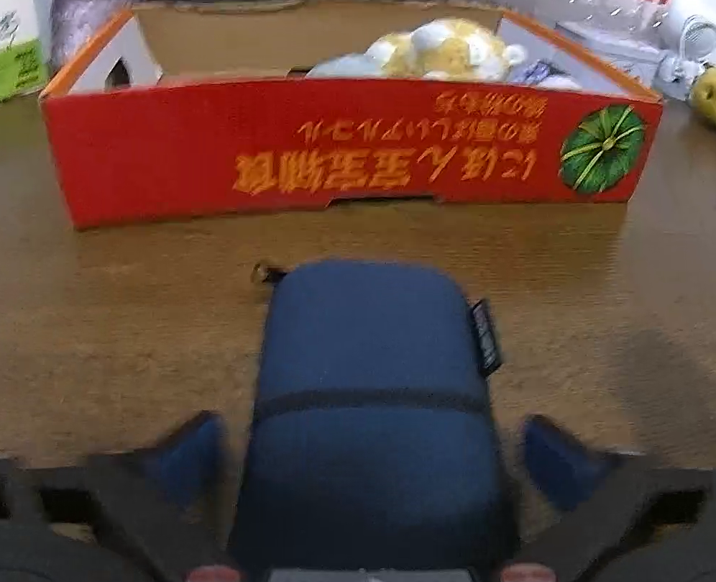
Query: I want the one farther from the camera, the blue pouch @ column 371, row 386 or the red cardboard box @ column 346, row 156.
Result: The red cardboard box, it's more distant.
Query: Tell me the distance from the camera to point column 237, row 362. Round it.
Result: 19 cm from the camera.
Query: Depth check: which is nearer the camera, point column 689, row 60 or point column 372, row 187?
Result: Point column 372, row 187 is nearer.
Query: From where the camera stands, is point column 540, row 438 or point column 397, row 171 closer?
Result: I'd say point column 540, row 438.
Query: Depth reading at point column 70, row 123? Round it.
Result: 20 cm or so.
Query: Report the depth value at point column 147, row 116. Round it.
Result: It's roughly 21 cm from the lens.
Query: If you measured straight from point column 372, row 187 to the blue pouch @ column 371, row 386 with a ruler, what would you get? Round it.
Result: Just about 15 cm.
Query: need distance the red cardboard box @ column 346, row 156 to point column 397, row 171
Round it.
Result: 3 cm or so.
